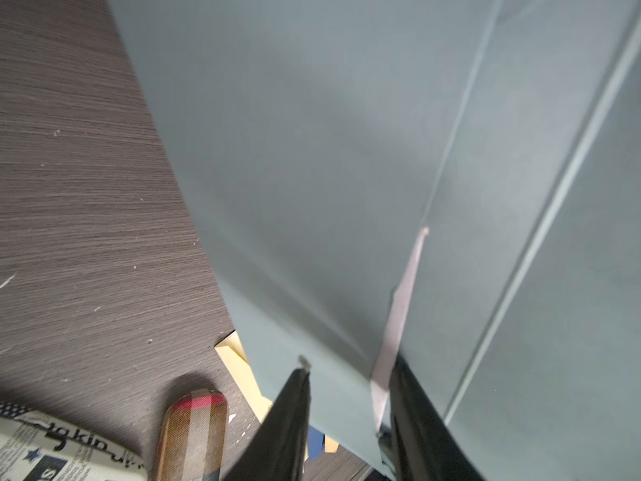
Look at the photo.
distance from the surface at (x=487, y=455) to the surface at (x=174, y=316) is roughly 0.300 meters
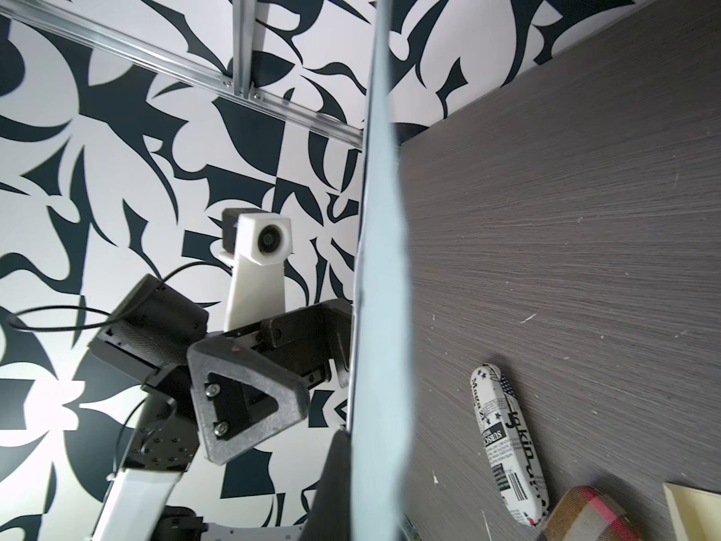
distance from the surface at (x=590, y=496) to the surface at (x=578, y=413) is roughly 0.108 meters
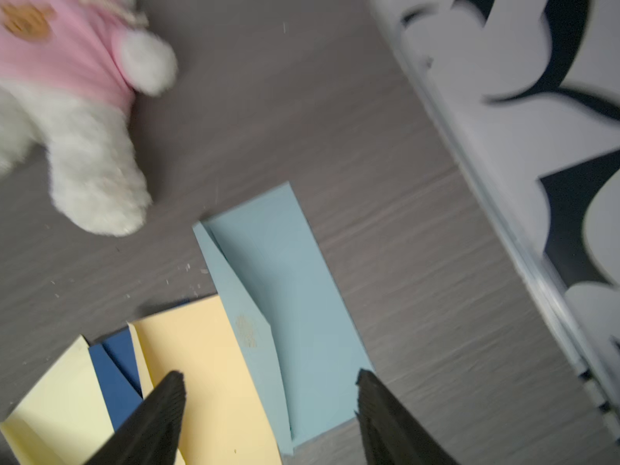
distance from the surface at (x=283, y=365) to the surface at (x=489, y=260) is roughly 0.225 meters
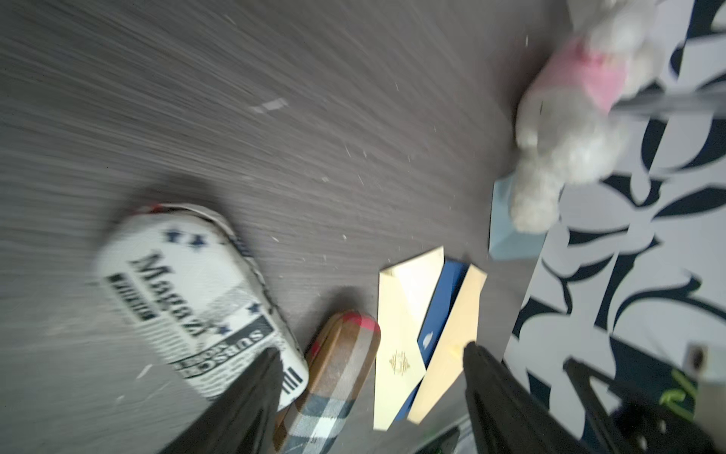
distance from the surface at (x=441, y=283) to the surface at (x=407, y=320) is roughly 0.067 meters
